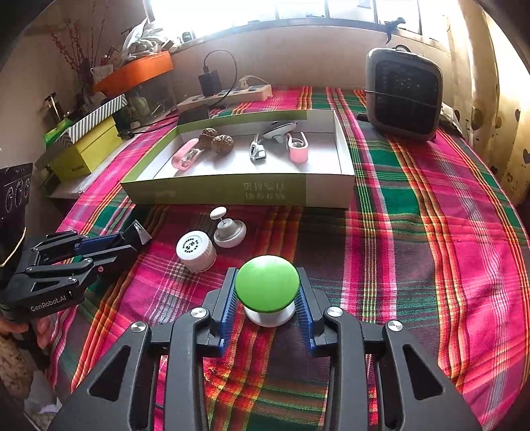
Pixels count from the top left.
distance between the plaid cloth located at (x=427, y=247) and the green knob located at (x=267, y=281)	0.13 m
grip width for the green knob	0.03 m
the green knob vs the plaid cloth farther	The plaid cloth
